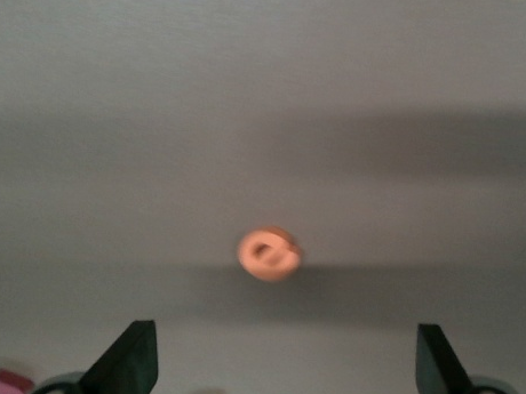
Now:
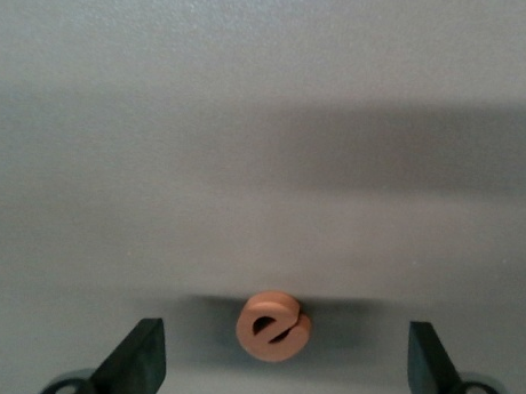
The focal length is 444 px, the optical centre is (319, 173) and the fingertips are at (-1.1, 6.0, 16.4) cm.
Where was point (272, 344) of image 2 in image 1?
[271, 266]
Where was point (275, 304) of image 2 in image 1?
[273, 235]
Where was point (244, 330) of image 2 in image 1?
[245, 253]
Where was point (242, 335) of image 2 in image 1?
[244, 256]
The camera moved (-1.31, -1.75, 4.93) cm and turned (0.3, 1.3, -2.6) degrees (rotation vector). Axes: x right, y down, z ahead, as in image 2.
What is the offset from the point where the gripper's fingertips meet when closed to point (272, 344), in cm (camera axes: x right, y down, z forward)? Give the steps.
Same point in image 1: (271, 266)
Lens distortion: small
Without the rotation = (271, 266) rotated by (-0.3, -1.3, 2.6) degrees = (256, 266)
Parallax in y = 266 − 344 = -78 px
Pixels from centre = 266 − 173 = 93 px
Depth = (focal length × move down − pixels from centre × move ahead) / parallax = (444 × (-1.75) − 93 × 4.93) / (-78) = (-777 − 458.49) / (-78) = -1235.49 / (-78) = 15.8 cm
Right of the camera = (x − centre x) × depth / focal length = (272 − 319) × 15.8 / 444 = -1.7 cm
Down from the camera = (y − centre y) × depth / focal length = (344 − 173) × 15.8 / 444 = 6.1 cm
From the fingertips = (right, down, depth) − fingertips = (-1.7, 6.1, 15.8) − (-1.1, 6.0, 16.4) = (-0.6, 0.1, -0.6) cm
Between the fingers? yes
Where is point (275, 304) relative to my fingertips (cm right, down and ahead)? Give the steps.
Same point in image 1: (273, 235)
Lens distortion: small
Without the rotation = (273, 235) rotated by (-0.3, -1.3, 2.6) degrees = (260, 235)
Parallax in y = 235 − 304 = -69 px
Pixels from centre = 235 − 173 = 62 px
Depth = (focal length × move down − pixels from centre × move ahead) / parallax = (444 × (-1.75) − 62 × 4.93) / (-69) = (-777 − 305.66) / (-69) = -1082.66 / (-69) = 15.7 cm
Right of the camera = (x − centre x) × depth / focal length = (275 − 319) × 15.7 / 444 = -1.6 cm
Down from the camera = (y − centre y) × depth / focal length = (304 − 173) × 15.7 / 444 = 4.6 cm
From the fingertips = (right, down, depth) − fingertips = (-1.6, 4.6, 15.7) − (-1.1, 6.0, 16.4) = (-0.5, -1.4, -0.7) cm
Between the fingers? maybe
